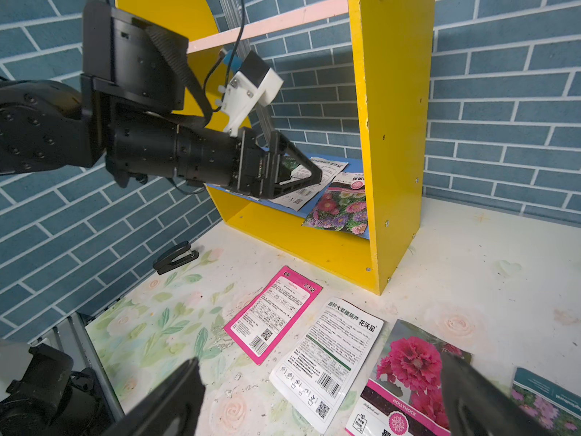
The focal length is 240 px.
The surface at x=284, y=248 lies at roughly sixty centimetres from the camera.
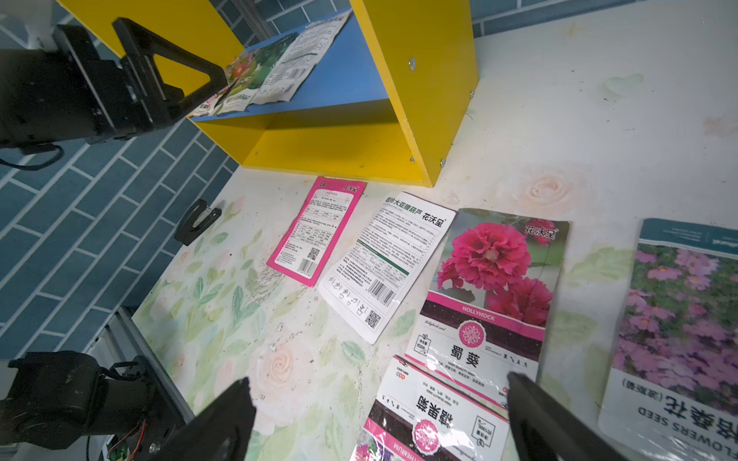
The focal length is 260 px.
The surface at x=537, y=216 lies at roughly twenty-seven centimetres from the camera.
